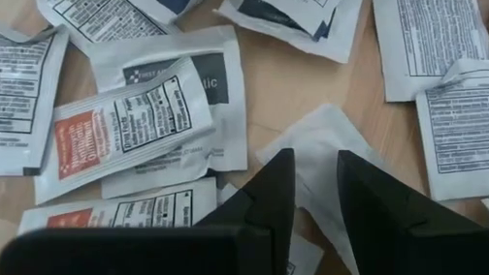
Query: how big is the thin white packet at <121, 127> lengthwise
Result: 57 mm
